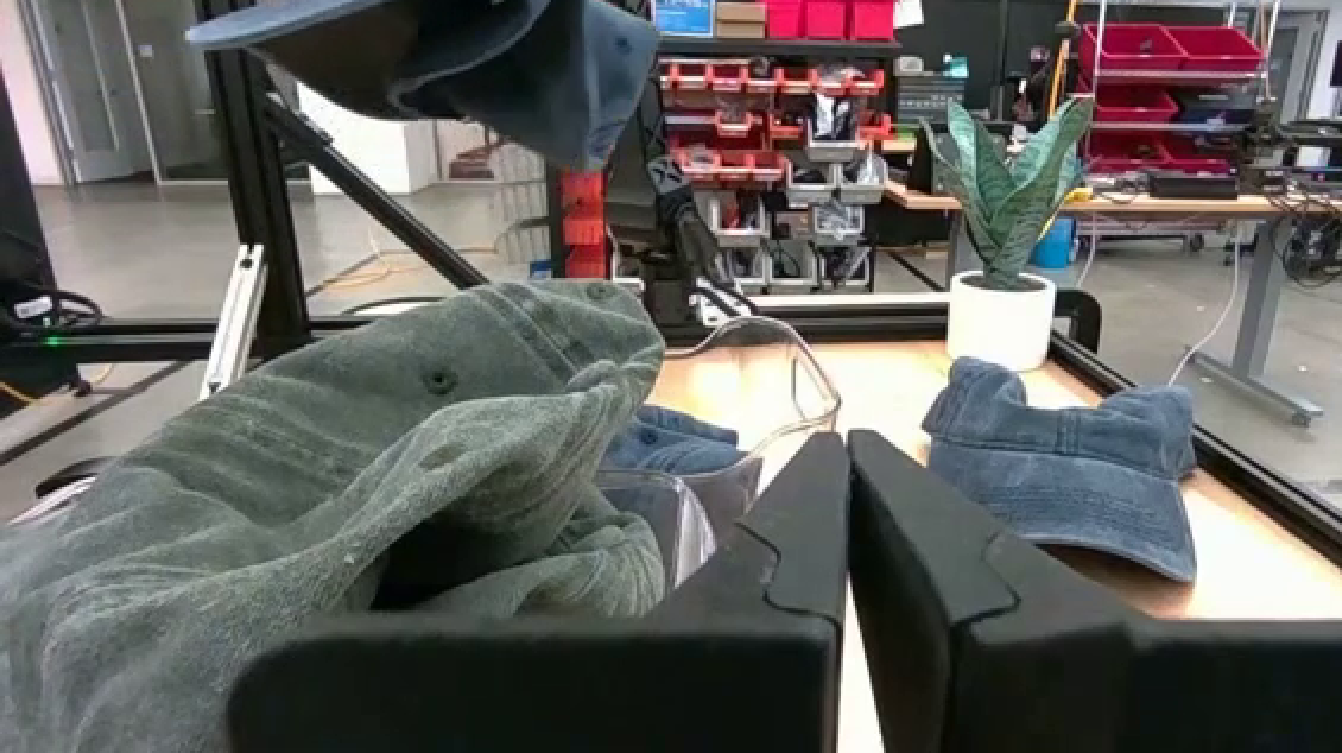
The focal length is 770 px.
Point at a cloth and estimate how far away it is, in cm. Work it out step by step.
Pixel: (1074, 471)
Endpoints: (931, 449), (1175, 484)
Size in pixels = √((1175 - 931)² + (484 - 449)²) = 246 px
True size ≈ 14.4 cm
Depth = focal length × true size / size in pixels = 770 × 14.4 / 246 = 45.1 cm
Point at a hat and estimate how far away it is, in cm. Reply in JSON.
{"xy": [461, 29], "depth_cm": 32.4}
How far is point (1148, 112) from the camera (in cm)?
355.4
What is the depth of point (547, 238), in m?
2.802
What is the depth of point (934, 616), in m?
0.064
